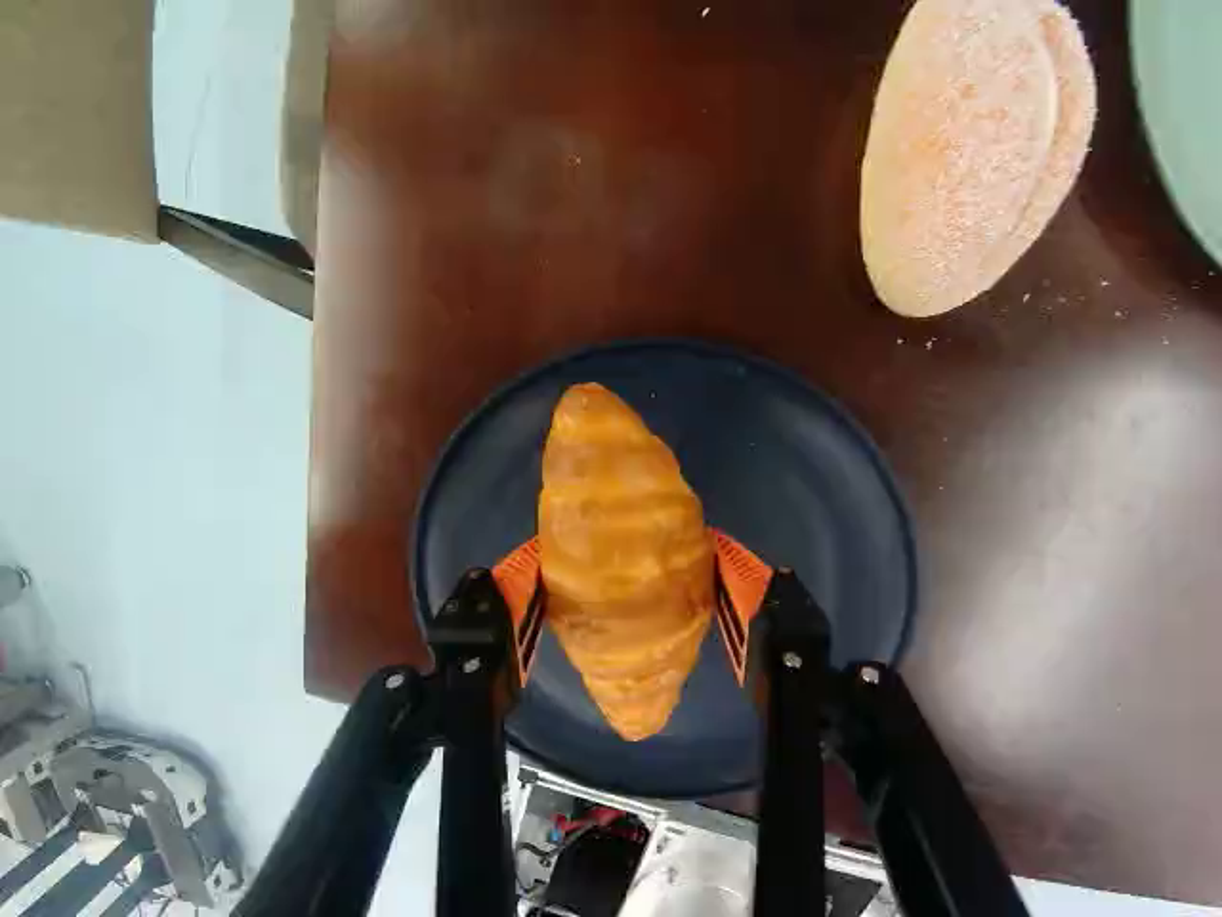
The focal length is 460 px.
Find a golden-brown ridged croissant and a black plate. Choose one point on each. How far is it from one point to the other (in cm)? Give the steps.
Golden-brown ridged croissant: at (625, 543), depth ≈ 15.4 cm
Black plate: at (791, 478), depth ≈ 22.0 cm
Difference across the image ≈ 8.2 cm
Depth difference = 22.0 − 15.4 = 6.6 cm
Straight-line distance = √(difference across the image² + depth difference²) = √(8.2² + 6.6²) = 10.5 cm
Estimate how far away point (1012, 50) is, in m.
0.129
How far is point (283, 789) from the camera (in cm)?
138.1
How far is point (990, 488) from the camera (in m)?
0.218
